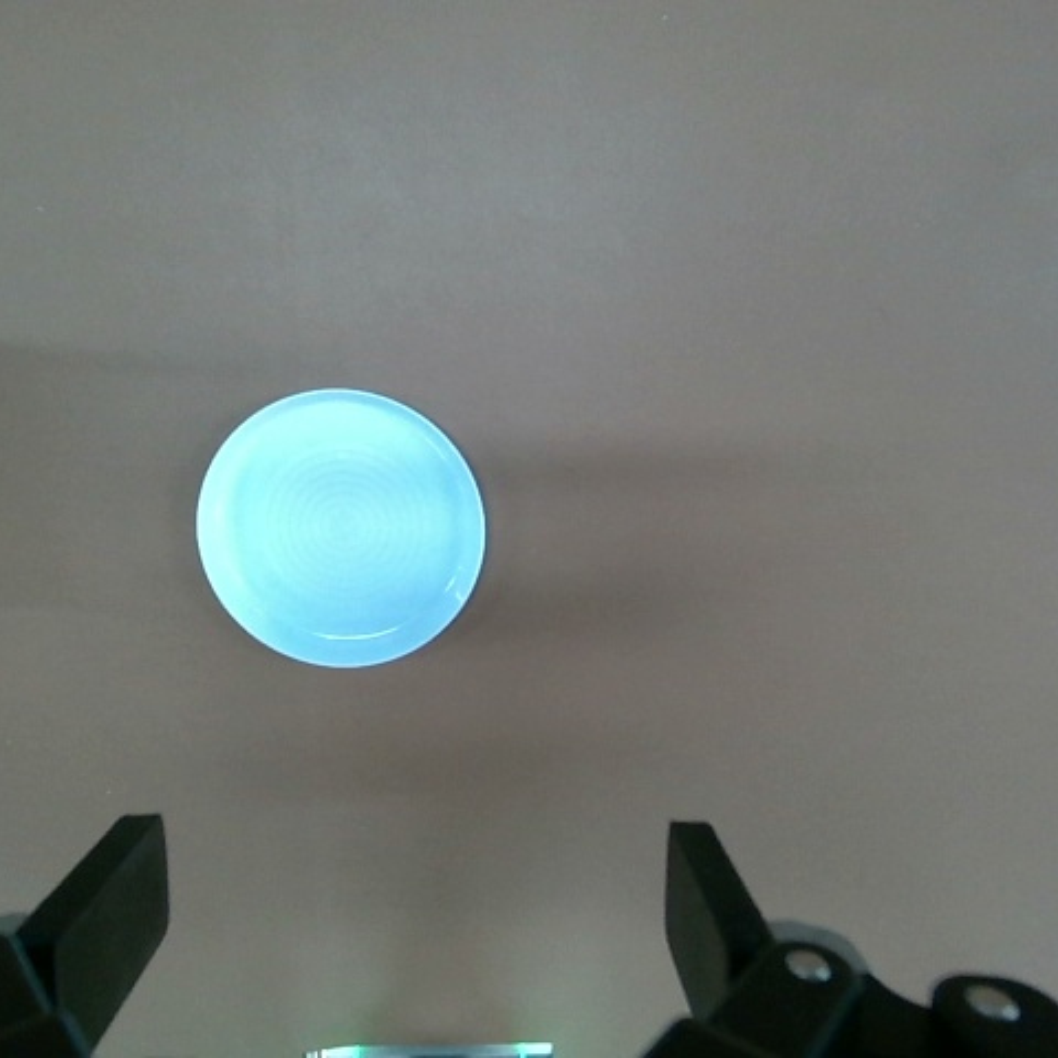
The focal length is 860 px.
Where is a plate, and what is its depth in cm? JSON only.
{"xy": [340, 516], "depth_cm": 56.3}
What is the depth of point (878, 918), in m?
0.643
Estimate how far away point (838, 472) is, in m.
0.565
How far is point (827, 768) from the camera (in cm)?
61.4
